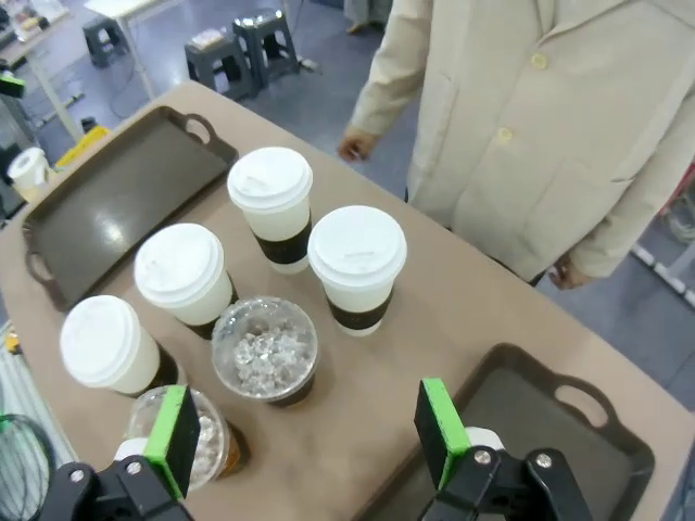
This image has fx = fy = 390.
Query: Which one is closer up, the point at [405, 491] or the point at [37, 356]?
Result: The point at [405, 491] is closer.
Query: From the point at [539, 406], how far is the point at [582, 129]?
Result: They're about 13.0 inches apart.
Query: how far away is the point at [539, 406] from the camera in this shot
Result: I'd say 16.6 inches.
